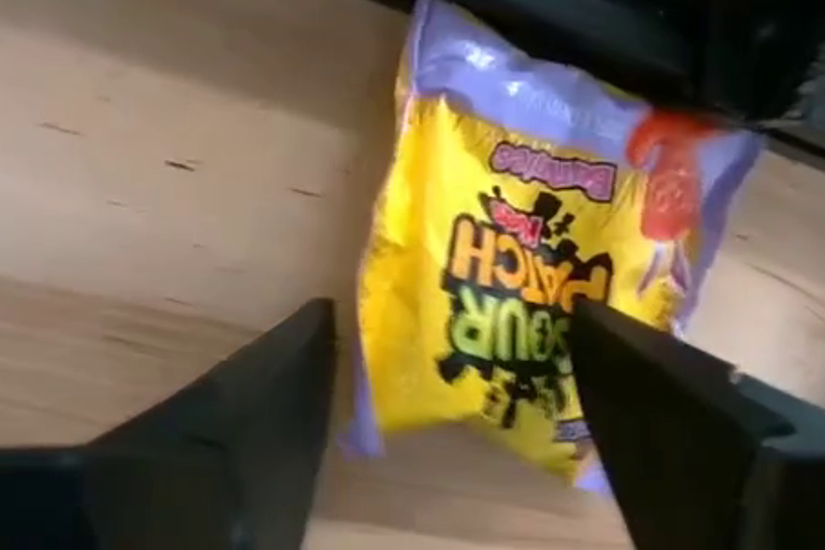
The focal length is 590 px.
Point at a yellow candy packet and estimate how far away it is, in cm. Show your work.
Pixel: (521, 261)
Edge pixels: (444, 421), (587, 77)
Apparent size = sqrt((587 - 444)^2 + (421 - 77)^2) = 373 px
True size ≈ 6.5 cm
Depth = focal length * true size / apparent size = 590 * 6.5 / 373 = 10.3 cm
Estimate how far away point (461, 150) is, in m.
0.10
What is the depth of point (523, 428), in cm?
9.9
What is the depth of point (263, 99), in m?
0.10
